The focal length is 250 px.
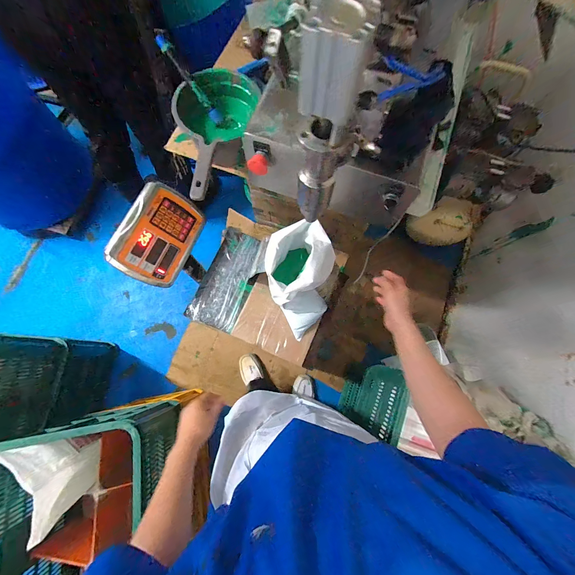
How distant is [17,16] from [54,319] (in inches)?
47.80

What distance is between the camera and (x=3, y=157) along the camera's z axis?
109.3 centimetres

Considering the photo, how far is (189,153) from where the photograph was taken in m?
0.636

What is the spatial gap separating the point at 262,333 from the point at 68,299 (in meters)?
1.251

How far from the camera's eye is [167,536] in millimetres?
323

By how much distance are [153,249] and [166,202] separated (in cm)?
12.7

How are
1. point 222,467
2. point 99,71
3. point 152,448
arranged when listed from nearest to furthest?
point 222,467 < point 152,448 < point 99,71

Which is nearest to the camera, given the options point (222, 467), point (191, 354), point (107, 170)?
point (222, 467)

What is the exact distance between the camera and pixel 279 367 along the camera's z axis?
4.020 feet

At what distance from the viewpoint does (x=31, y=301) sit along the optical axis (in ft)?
4.392

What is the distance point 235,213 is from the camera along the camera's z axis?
1202mm

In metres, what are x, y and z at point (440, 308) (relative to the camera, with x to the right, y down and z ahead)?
(0.838, 0.116, 1.393)

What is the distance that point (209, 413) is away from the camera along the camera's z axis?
0.505m

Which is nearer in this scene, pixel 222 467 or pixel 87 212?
pixel 222 467

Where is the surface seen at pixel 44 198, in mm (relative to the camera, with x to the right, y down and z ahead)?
(-1200, -441, 1253)

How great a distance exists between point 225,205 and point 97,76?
580 mm

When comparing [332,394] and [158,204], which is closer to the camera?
[158,204]

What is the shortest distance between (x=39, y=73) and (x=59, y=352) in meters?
0.902

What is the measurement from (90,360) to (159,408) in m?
0.453

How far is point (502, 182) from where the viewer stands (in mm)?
1028

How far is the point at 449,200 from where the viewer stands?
42.77 inches

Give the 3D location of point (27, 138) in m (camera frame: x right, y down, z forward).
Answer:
(-1.126, -0.645, 1.097)

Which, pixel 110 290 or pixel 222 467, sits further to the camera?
pixel 110 290
